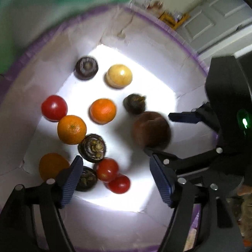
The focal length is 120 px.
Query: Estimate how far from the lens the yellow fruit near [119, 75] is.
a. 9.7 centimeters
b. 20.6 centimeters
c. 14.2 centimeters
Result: b. 20.6 centimeters
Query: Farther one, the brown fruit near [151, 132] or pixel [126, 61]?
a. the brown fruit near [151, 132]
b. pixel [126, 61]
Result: b. pixel [126, 61]
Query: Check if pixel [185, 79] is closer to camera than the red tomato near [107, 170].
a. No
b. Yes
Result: a. No
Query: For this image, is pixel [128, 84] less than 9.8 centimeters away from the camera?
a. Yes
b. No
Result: b. No
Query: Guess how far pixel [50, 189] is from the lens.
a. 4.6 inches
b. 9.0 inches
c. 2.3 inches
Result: c. 2.3 inches
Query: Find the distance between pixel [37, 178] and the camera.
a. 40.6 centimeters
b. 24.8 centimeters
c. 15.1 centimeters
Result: c. 15.1 centimeters
